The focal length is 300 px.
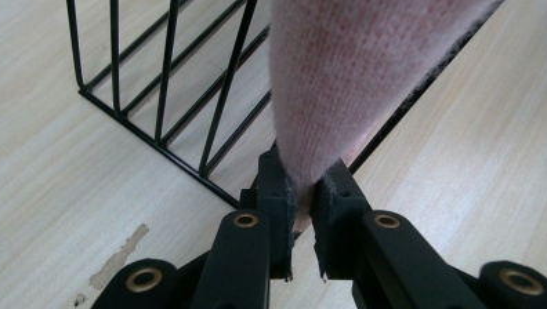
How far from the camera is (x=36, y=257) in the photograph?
0.157 metres

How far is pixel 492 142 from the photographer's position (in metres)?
0.205

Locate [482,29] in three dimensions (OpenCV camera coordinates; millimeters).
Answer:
(167, -100, 239)

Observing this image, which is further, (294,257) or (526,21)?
(526,21)

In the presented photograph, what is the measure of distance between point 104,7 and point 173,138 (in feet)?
0.394

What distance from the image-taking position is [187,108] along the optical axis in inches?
7.58

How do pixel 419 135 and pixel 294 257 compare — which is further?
pixel 419 135

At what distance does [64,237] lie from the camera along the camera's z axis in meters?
0.161

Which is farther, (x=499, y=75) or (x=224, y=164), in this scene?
(x=499, y=75)

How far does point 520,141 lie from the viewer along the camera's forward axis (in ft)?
0.678

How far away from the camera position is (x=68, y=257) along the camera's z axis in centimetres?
15.8

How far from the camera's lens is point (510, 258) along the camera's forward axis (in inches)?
7.06

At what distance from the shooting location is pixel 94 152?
0.178 metres

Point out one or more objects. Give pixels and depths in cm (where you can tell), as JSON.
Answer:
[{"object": "fabric", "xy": [303, 186], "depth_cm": 9.2}, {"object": "knit", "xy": [351, 72]}]

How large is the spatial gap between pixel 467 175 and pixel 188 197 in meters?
0.177

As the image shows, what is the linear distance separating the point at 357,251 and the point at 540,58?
262mm

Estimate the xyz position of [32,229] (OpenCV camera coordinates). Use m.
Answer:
(-0.131, 0.041, 0.161)

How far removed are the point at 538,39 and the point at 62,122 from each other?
0.353 metres
